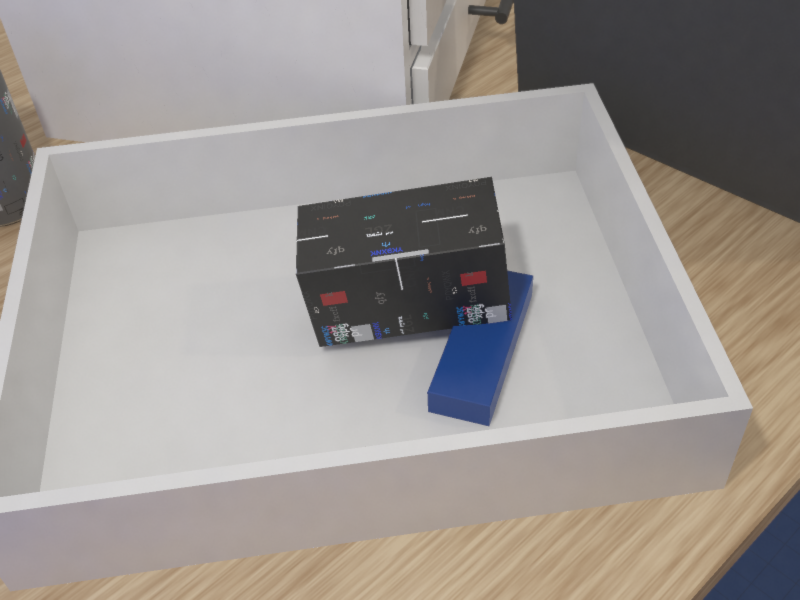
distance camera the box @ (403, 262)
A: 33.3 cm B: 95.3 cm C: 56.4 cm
C
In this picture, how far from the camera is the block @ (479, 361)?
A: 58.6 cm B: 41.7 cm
A
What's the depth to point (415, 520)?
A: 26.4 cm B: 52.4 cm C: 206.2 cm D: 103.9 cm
B
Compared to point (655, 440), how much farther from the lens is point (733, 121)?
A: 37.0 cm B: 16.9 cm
B
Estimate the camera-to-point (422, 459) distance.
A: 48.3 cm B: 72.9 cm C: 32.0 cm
A
